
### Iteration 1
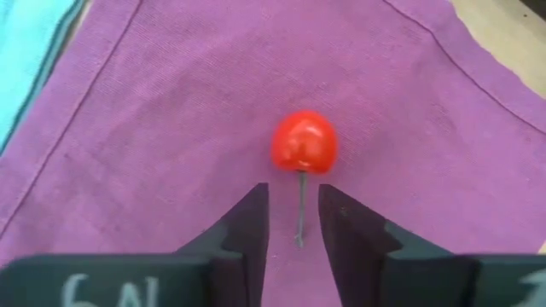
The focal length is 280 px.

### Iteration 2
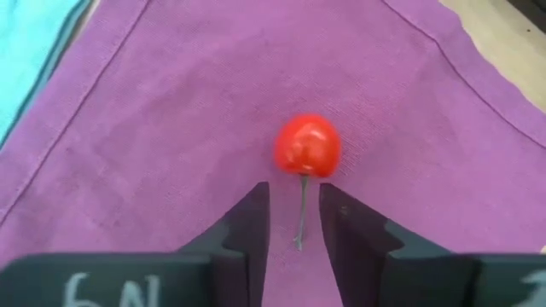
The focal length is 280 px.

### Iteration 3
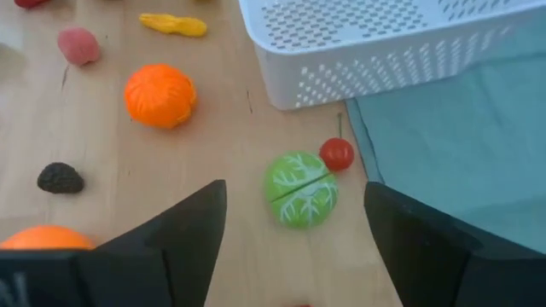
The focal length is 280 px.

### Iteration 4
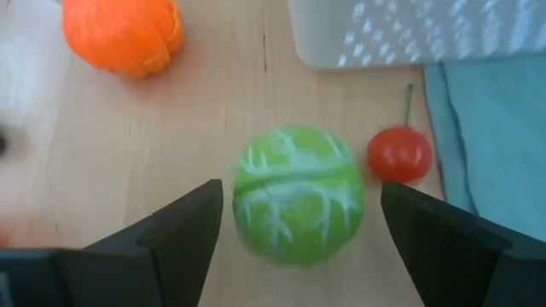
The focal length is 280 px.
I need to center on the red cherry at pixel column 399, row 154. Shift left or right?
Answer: right
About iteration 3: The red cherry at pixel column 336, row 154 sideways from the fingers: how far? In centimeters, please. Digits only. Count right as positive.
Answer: +3.6
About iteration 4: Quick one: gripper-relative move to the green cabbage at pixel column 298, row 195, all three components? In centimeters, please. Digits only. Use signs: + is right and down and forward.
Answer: [-0.2, -1.1, -1.8]
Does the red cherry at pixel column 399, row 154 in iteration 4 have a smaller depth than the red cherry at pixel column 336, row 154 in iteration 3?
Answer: Yes.
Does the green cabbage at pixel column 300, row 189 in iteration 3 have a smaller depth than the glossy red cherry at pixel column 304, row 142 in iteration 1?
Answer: No.
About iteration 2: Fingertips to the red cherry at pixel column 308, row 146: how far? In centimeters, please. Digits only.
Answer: 2.2
